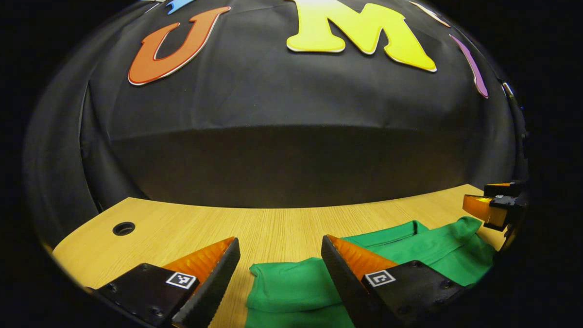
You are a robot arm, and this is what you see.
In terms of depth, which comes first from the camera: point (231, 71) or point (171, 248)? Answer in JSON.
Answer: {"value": "point (171, 248)"}
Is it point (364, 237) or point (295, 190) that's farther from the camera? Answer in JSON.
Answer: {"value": "point (295, 190)"}
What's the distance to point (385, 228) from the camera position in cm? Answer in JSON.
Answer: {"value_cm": 21.6}
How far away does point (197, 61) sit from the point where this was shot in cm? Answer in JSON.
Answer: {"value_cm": 20.3}
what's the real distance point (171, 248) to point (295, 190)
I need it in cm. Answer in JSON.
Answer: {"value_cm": 25.4}
